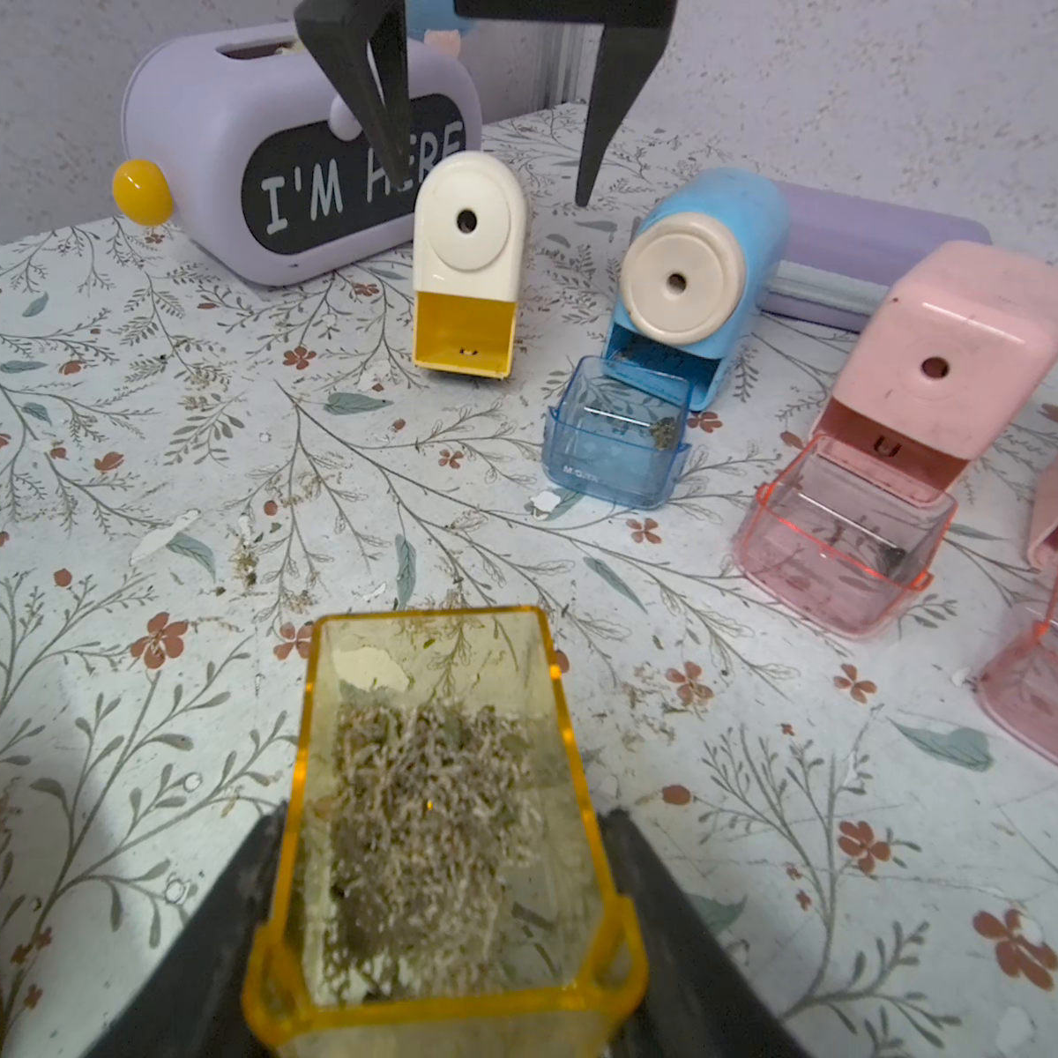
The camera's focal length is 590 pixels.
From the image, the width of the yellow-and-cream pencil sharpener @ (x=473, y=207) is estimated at 4.5 cm.
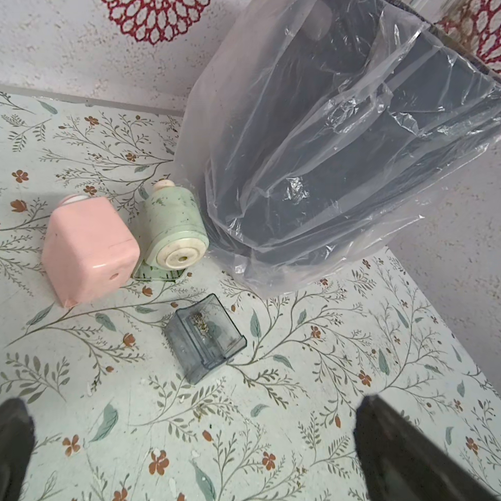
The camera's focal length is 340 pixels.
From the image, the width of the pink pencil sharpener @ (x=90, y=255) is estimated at 8.3 cm.
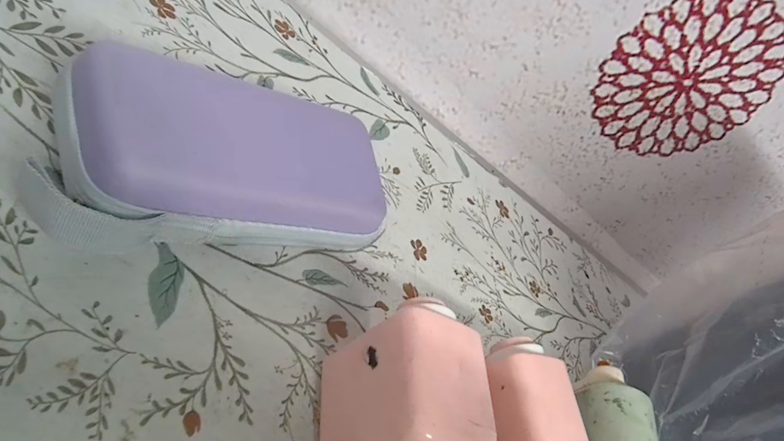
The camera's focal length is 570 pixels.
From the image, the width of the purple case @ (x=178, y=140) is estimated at 7.2 cm.
